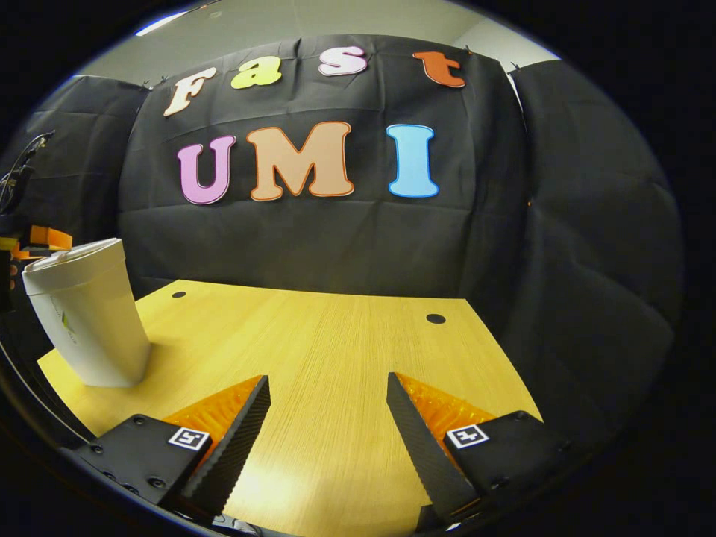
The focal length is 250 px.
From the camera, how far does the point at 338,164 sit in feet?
2.319

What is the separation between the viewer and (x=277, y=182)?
2.397 ft

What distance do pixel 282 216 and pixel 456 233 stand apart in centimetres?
55.8

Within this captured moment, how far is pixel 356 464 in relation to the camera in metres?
0.205

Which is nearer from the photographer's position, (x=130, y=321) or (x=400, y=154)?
(x=130, y=321)

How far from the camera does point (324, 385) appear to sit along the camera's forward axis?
35.1cm

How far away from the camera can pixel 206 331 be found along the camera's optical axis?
469 mm

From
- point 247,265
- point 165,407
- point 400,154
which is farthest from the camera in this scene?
point 247,265

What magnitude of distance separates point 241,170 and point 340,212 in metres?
0.389

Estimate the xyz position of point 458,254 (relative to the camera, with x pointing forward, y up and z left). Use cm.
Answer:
(75.5, 5.7, -32.8)

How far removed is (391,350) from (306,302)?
30.5 cm

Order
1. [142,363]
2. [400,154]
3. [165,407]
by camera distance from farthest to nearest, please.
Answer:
[400,154] → [142,363] → [165,407]

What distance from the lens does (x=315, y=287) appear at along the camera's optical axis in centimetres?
81.7

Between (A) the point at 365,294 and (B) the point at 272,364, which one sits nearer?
(B) the point at 272,364

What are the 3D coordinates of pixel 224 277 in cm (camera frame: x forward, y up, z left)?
(82.7, -2.7, 49.9)

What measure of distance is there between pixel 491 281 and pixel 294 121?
2.969 ft

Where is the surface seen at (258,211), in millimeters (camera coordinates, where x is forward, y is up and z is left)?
(757, 225, 324)

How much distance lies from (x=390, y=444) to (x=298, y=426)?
0.129 m

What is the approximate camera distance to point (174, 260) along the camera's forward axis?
0.797 metres

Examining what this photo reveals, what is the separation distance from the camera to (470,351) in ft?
1.518

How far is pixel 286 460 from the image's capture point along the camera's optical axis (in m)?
0.198

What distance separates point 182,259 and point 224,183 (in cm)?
38.7

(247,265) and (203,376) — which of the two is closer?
(203,376)
